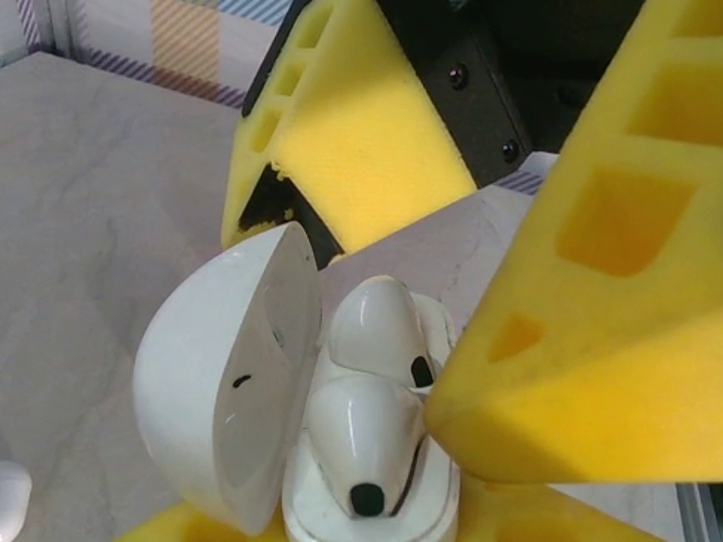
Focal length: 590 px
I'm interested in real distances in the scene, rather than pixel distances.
**Question:** Between point x=204, y=321 and point x=245, y=121, how far is it? A rough figure will do. Use a full sentence.
**Answer:** The actual distance between point x=245, y=121 and point x=204, y=321 is close to 8cm.

**Question:** Can you tell if point x=362, y=308 is more than 5cm away from the camera? Write 1 for yes and 0 for no.
**Answer:** 1

**Question:** Point x=362, y=308 is how far from point x=101, y=155? A rough figure will do. Use a full sentence.
**Answer:** The segment joining point x=101, y=155 and point x=362, y=308 has a length of 54cm.

**Question:** Which is closest to the camera between point x=204, y=321 and point x=101, y=155? Use a full sentence.
**Answer:** When point x=204, y=321 and point x=101, y=155 are compared by distance to the camera, the closer is point x=204, y=321.

**Question:** Estimate the camera's range to point x=245, y=121. A rough figure will do. Use a full sentence.
**Answer:** The camera sees point x=245, y=121 at a depth of 13cm.

**Question:** Give the depth of point x=143, y=367 relative to the camera. A rough figure will do. Use a full sentence.
**Answer:** The distance between the lens and point x=143, y=367 is 6cm.

**Question:** Give me the depth of point x=109, y=190. A rough figure will do. Use a full sentence.
**Answer:** The distance from the camera to point x=109, y=190 is 51cm.

**Question:** Taking depth into account, what's the distance between point x=392, y=220 and point x=109, y=190? A rough figure will do. Use a full sentence.
**Answer:** As the crow flies, point x=392, y=220 to point x=109, y=190 is 45cm.

